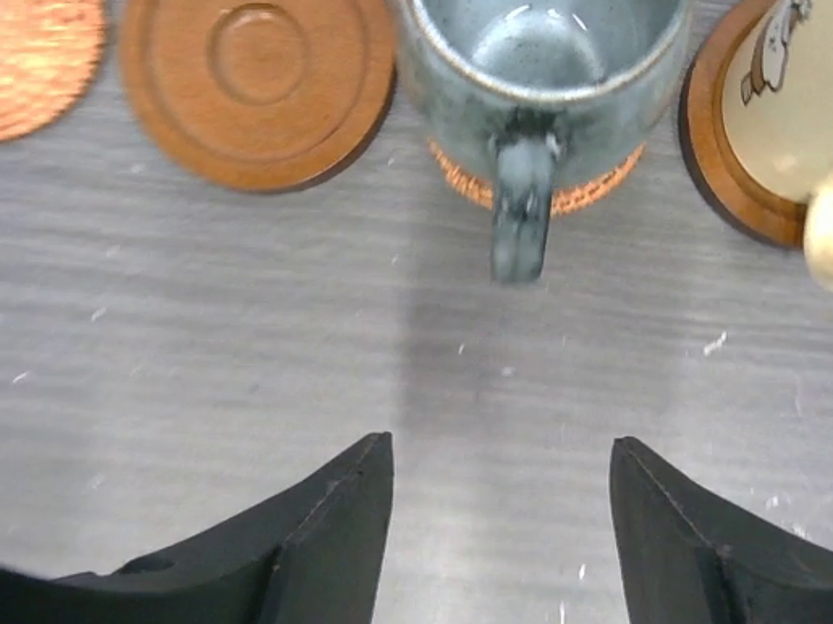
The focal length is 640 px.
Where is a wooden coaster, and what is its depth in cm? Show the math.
Position in the image: (261, 81)
Endpoints: (125, 84), (392, 84)
Size in the image = 392 − 125 = 267 px
Actual size ≈ 10.7 cm
Depth = focal length × actual size ÷ size in the image = 640 × 10.7 ÷ 267 = 25.6 cm
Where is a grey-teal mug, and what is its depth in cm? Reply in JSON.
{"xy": [497, 49], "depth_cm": 25.4}
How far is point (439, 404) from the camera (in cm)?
26.7
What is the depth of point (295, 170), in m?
0.252
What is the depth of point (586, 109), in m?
0.174
